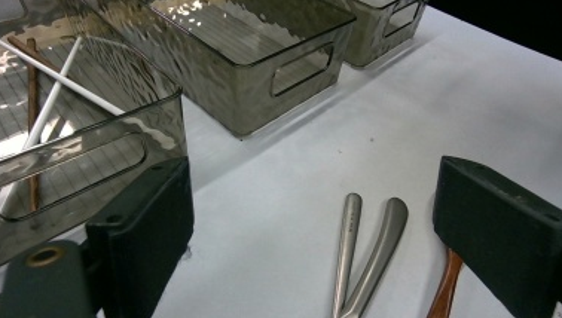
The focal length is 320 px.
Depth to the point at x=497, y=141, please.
328 millimetres
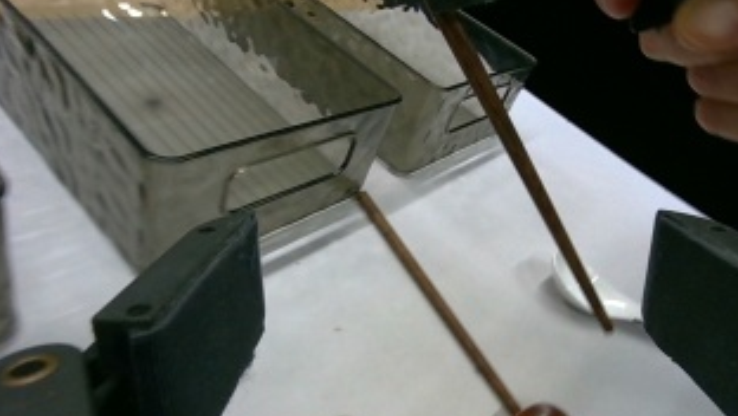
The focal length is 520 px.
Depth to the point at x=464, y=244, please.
342 millimetres
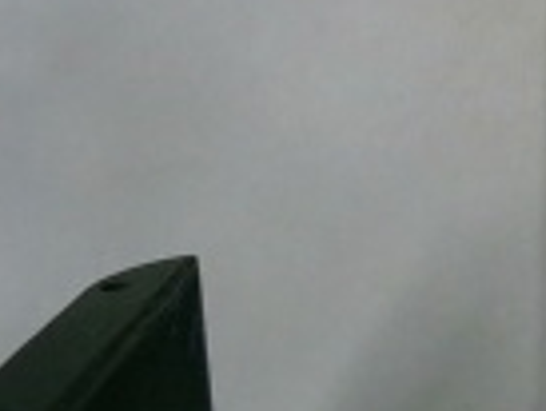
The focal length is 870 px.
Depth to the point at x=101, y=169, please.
162 millimetres
